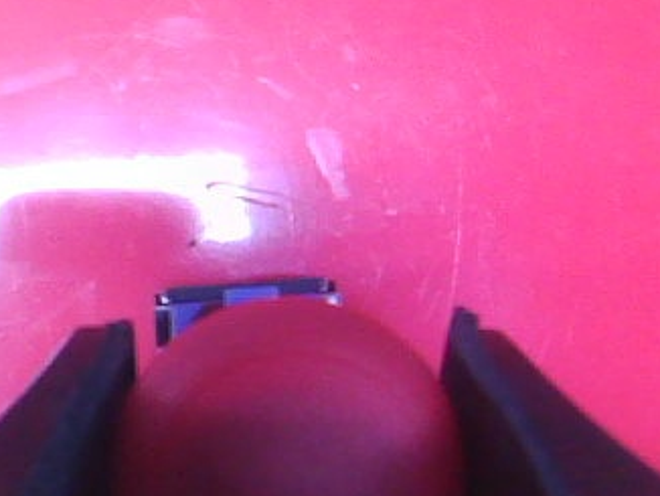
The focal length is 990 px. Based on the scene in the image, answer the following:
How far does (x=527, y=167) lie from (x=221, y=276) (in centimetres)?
6.1

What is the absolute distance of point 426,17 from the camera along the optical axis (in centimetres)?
18.4

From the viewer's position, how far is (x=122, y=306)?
172 millimetres

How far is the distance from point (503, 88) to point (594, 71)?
19 millimetres

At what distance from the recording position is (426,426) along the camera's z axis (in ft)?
0.331

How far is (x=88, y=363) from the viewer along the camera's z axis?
0.103 m

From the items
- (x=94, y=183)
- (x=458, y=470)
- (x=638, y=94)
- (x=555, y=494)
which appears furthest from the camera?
(x=638, y=94)

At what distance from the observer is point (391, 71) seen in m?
0.183

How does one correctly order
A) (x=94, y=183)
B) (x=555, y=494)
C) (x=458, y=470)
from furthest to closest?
(x=94, y=183), (x=458, y=470), (x=555, y=494)

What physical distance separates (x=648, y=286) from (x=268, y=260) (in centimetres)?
7.3

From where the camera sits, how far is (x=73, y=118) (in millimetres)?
171

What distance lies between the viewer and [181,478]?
3.78 inches

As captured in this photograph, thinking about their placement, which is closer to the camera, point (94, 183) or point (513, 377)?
point (513, 377)

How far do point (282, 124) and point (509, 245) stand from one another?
0.158 ft

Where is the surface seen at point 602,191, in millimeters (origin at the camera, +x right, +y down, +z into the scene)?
(52, -11, 191)

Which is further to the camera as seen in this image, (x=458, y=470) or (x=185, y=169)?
(x=185, y=169)

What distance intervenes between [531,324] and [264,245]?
52 millimetres

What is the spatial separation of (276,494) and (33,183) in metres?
0.094

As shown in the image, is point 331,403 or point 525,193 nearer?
point 331,403

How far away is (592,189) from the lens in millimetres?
191

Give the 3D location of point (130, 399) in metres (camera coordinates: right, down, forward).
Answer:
(-0.021, 0.016, 0.105)

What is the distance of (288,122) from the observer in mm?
179

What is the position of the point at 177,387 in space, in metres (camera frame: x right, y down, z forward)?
(-0.015, 0.014, 0.100)
